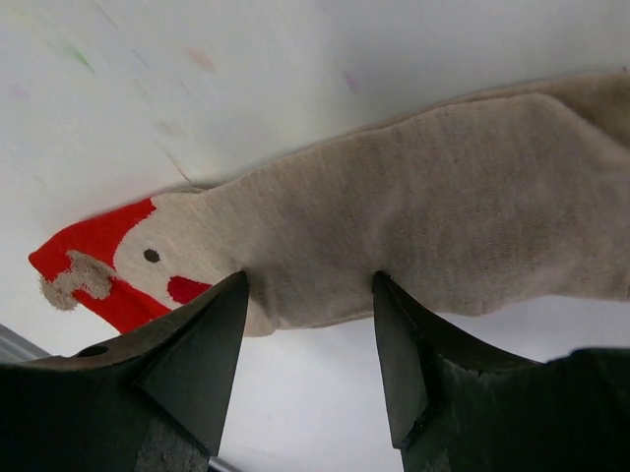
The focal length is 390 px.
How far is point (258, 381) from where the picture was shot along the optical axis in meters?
0.23

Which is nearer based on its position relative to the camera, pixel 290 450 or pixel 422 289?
pixel 422 289

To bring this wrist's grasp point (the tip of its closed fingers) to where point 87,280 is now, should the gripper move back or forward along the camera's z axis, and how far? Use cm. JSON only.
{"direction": "forward", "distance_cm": 2.2}

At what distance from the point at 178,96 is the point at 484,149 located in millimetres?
89

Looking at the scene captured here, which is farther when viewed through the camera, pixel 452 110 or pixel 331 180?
pixel 331 180

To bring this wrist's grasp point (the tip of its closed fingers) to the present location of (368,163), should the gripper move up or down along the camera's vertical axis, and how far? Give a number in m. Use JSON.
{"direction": "up", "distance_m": 0.039}

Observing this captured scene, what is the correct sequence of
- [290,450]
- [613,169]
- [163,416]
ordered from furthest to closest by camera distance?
[290,450]
[613,169]
[163,416]

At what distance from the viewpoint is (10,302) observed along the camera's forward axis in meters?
0.23

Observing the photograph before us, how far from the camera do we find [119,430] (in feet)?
0.20

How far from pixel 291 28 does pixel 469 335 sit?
8.5cm

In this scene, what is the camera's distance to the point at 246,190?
0.416 ft

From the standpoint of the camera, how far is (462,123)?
0.329ft

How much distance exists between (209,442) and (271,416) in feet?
0.60

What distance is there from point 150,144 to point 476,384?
0.12 meters

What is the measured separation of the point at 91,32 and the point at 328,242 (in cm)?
9.3

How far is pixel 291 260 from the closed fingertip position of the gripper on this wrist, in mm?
13

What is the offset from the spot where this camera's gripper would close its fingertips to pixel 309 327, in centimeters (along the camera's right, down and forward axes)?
(-0.1, 2.3, 2.0)

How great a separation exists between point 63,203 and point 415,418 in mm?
157

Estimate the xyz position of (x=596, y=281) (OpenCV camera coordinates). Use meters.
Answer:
(0.087, 0.015, 0.122)

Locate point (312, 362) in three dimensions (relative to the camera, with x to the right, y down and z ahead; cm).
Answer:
(-0.6, 6.8, 20.6)

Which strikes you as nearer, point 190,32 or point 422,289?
point 190,32

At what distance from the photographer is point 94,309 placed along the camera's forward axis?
18.0 centimetres

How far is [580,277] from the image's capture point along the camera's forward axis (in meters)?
0.12

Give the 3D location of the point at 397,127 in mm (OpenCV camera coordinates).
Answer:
(20, -29, 104)

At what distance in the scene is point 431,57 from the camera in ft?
0.31

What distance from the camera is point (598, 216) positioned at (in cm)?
10.7

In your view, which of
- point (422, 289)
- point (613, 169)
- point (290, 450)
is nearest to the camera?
point (613, 169)
